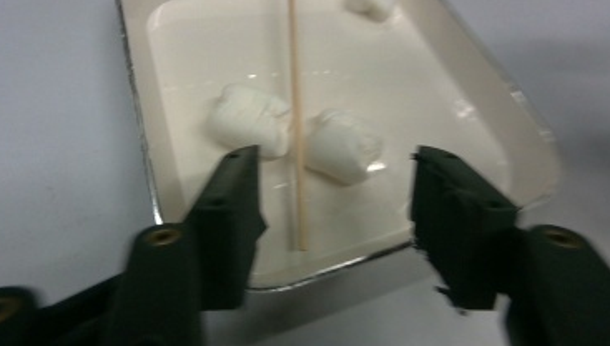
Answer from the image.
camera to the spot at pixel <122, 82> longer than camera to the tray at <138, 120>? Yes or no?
Yes.
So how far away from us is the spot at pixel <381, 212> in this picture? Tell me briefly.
The spot at pixel <381, 212> sits about 132 millimeters away.
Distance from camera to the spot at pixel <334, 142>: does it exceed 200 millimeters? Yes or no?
No.
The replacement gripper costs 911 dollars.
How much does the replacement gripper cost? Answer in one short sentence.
The replacement gripper costs 911 dollars.
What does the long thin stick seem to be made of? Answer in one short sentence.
It seems to be made of wood.
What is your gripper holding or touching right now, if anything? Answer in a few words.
Nothing, it's empty
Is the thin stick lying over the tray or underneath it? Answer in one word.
Over
